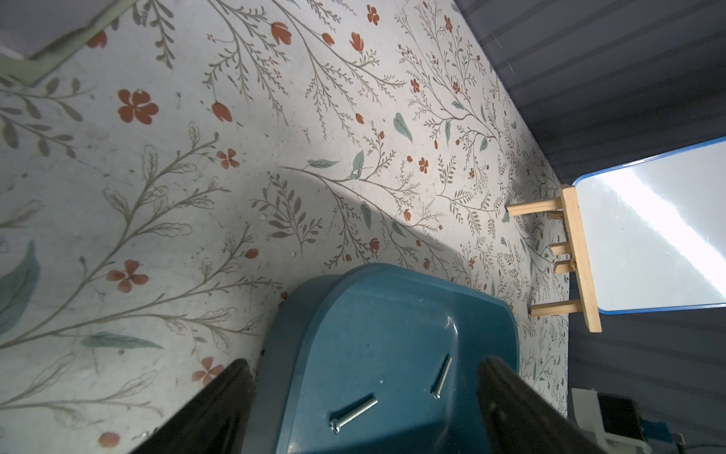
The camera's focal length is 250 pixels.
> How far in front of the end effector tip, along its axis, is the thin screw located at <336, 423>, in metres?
About 0.038 metres
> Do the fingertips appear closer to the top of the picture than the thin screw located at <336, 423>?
Yes
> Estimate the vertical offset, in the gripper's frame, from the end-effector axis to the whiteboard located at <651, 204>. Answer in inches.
Down: 1.4 inches
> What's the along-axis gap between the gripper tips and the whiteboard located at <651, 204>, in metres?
About 0.241 metres
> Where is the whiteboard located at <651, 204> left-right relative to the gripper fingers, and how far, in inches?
Right: 14.7 inches
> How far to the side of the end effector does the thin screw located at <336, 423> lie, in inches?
Left: 0.7 inches
